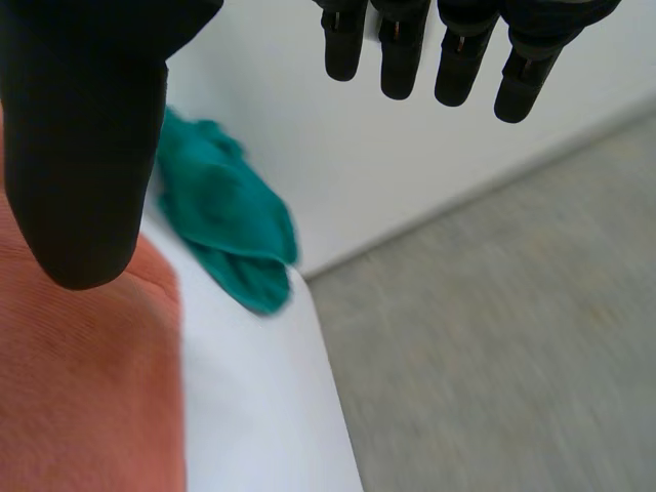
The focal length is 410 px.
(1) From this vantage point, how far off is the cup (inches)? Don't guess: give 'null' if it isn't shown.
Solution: null
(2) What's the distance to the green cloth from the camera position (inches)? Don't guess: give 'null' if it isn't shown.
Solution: 16.5 inches.
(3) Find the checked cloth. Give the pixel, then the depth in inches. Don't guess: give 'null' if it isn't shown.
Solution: null
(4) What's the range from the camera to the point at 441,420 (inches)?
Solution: 22.7 inches.
